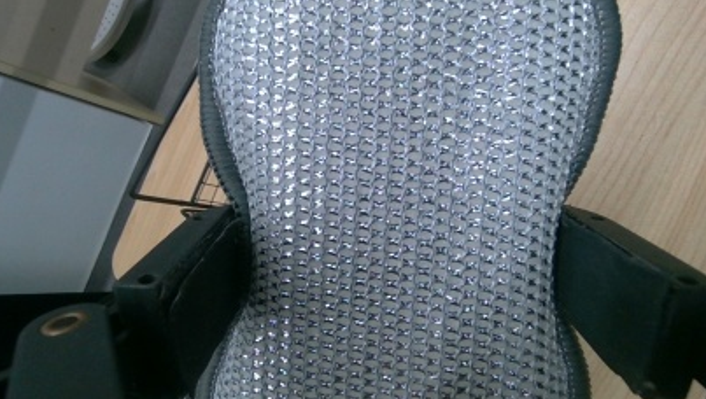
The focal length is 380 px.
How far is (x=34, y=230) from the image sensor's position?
1.21 metres

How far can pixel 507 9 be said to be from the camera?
0.251ft

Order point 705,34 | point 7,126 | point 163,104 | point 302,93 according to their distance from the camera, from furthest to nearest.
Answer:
point 163,104
point 7,126
point 705,34
point 302,93

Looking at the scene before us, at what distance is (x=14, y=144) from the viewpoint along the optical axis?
3.531 feet

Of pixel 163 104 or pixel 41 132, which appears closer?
pixel 41 132

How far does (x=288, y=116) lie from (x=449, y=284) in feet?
0.16

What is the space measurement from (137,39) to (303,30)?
187.8cm

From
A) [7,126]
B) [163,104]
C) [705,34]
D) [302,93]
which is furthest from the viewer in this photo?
[163,104]

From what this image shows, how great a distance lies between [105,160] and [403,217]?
146.9 cm

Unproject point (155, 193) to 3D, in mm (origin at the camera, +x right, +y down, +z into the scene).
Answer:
(-222, -7, 423)

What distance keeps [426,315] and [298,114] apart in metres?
0.05

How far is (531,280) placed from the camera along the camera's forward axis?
0.08m

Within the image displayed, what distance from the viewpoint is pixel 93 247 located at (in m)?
1.37

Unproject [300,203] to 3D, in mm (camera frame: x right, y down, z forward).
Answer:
(-11, 1, 79)

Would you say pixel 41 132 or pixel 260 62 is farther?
pixel 41 132

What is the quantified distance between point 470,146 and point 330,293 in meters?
0.04

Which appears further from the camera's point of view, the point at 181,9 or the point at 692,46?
the point at 181,9

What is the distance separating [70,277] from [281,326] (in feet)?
5.41

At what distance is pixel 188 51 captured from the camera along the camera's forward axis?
1.42 metres

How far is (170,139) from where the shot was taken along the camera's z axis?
16.64 inches

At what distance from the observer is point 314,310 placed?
0.267 ft

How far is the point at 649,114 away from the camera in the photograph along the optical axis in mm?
212

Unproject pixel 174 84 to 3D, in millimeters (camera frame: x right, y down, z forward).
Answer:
(-673, -432, 1426)
